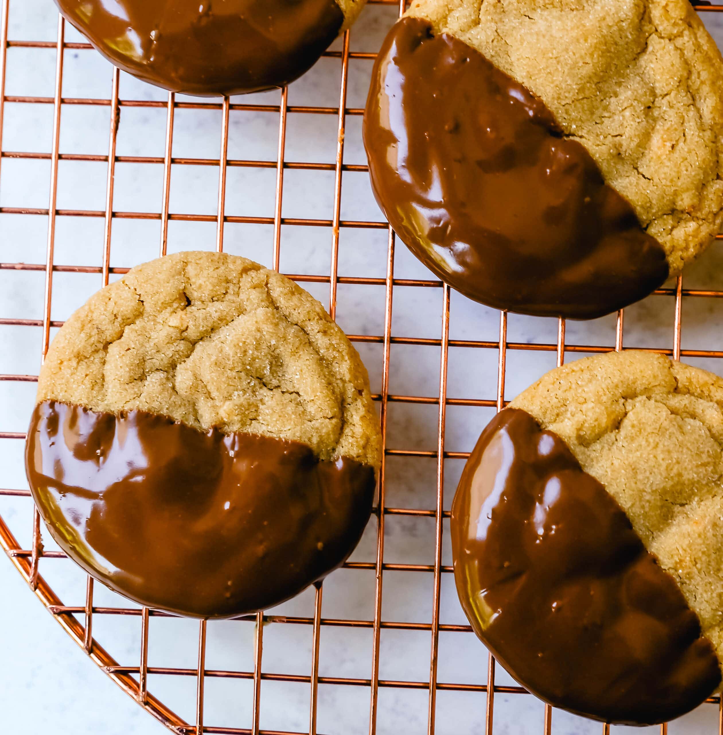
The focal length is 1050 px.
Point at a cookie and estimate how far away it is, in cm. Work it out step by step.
Location: (205, 437)
Endpoints: (140, 267), (266, 605)
Apparent size = √((266 − 140)² + (605 − 267)²) = 361 px
Physical size ≈ 7.8 cm
Distance = focal length × physical size ÷ apparent size = 1050 × 7.8 ÷ 361 = 22.7 cm
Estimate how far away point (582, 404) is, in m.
0.23
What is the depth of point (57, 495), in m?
0.23
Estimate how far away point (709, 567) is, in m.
0.22
